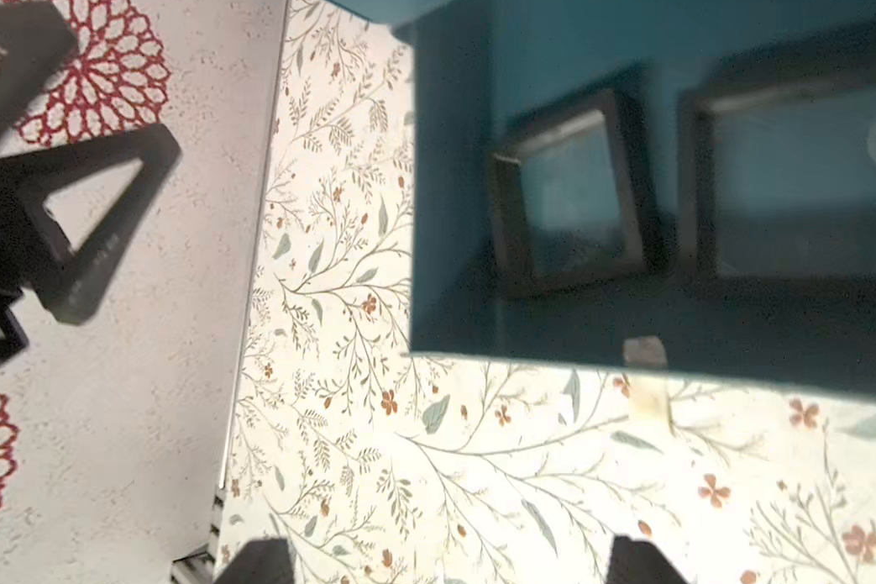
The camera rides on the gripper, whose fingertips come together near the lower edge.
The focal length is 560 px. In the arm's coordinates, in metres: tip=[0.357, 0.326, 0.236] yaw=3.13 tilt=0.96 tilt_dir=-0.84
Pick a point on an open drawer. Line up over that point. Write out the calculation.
Open drawer: pixel (450, 249)
Going straight down, the gripper lands at: (798, 451)
Gap right in the picture ≈ -0.103 m
Gap up in the picture ≈ 0.082 m
Picture right, in the arm's axes = (cos(yaw), sin(yaw)) = (cos(3.13), sin(3.13)) = (-1.000, 0.012)
Picture up, in the arm's axes = (-sin(yaw), cos(yaw)) = (-0.012, -1.000)
Move = gap right × picture right + gap up × picture up = -0.103 × (-1.000, 0.012) + 0.082 × (-0.012, -1.000) = (0.102, -0.083) m
Goal = tip + move = (0.357, 0.326) + (0.102, -0.083) = (0.459, 0.243) m
Length of the move = √(0.102² + (-0.083)²) = 0.132 m
Lined up before the move (within 0.02 m)? 0.132 ≥ 0.02, so no
